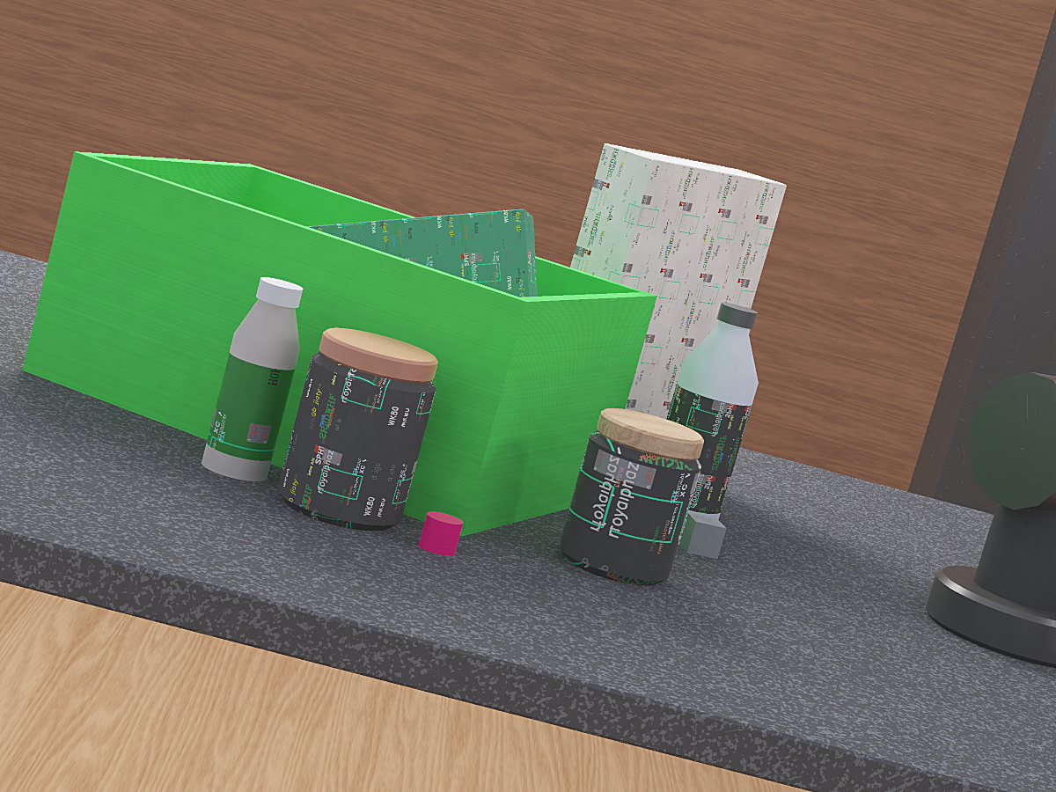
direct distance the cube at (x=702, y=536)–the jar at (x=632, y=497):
0.18 m
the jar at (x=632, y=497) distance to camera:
1.60 m
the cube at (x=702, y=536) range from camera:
1.77 m
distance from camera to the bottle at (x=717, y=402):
1.83 m
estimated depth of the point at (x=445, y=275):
1.62 m
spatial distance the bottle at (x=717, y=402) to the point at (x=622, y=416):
0.22 m
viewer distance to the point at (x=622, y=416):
1.63 m
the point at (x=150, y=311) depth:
1.72 m
